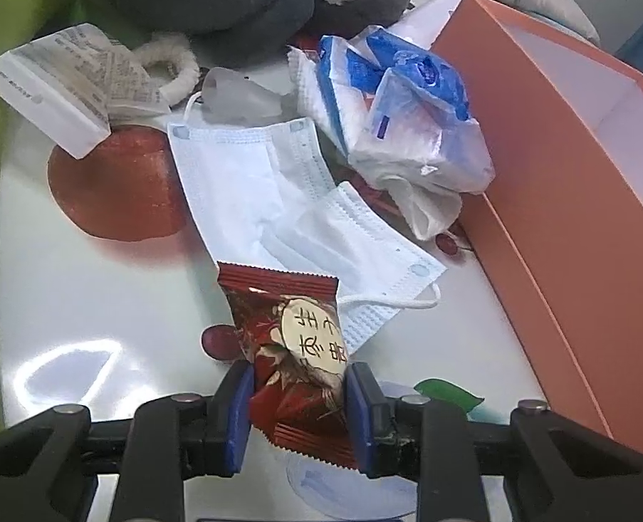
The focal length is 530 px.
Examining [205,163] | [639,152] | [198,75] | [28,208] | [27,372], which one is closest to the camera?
[27,372]

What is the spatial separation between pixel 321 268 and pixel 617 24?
2473 mm

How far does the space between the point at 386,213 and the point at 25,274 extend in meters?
0.19

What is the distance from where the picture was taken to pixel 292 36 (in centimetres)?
39.5

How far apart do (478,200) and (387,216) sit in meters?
0.09

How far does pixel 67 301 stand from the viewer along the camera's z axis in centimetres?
21.9

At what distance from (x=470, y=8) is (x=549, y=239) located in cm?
17.9

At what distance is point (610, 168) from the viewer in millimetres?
269

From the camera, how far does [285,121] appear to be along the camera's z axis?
0.34m

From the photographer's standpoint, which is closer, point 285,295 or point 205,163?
point 285,295

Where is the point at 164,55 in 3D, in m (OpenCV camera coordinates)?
(-0.102, -0.134, 0.318)

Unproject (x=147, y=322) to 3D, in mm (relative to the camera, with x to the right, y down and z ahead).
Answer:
(-78, 28, 231)

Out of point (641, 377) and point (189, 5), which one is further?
point (189, 5)

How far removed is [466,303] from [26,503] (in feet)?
0.98

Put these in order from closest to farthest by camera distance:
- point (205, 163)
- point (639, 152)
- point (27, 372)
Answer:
point (27, 372) → point (205, 163) → point (639, 152)

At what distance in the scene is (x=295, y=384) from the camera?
5.70 inches

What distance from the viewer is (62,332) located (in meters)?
0.21

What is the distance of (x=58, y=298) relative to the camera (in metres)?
0.22

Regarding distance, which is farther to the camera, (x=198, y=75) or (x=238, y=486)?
(x=198, y=75)

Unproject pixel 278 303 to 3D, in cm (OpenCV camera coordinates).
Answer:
(-1.3, 1.3, 16.1)

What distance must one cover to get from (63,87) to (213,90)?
104mm

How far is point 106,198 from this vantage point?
258mm

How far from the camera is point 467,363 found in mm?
299
